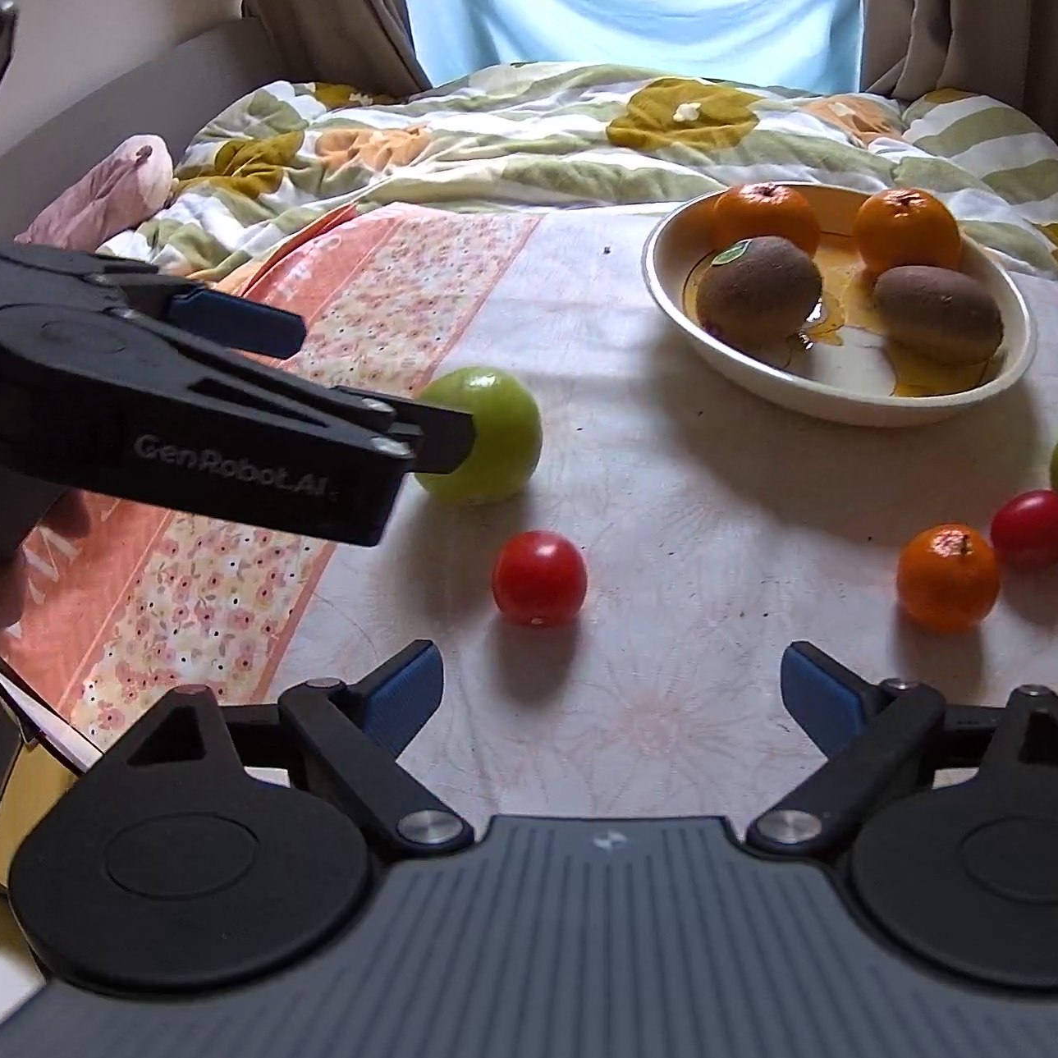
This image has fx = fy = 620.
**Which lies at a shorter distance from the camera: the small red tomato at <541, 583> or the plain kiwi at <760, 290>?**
The small red tomato

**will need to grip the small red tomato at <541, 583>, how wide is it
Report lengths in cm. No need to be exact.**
3 cm

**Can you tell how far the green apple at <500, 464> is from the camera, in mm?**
216 mm

